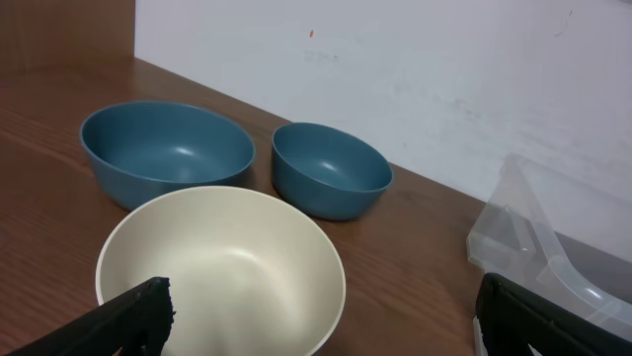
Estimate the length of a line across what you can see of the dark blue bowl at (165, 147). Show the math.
Real size ≈ 16.0 cm
Edge pixels: (91, 164), (242, 129)
Apparent size = √((242 - 91)² + (164 - 129)²) = 155 px
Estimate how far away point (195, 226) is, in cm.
28.5
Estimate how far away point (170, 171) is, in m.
0.38
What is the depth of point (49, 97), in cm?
44.2
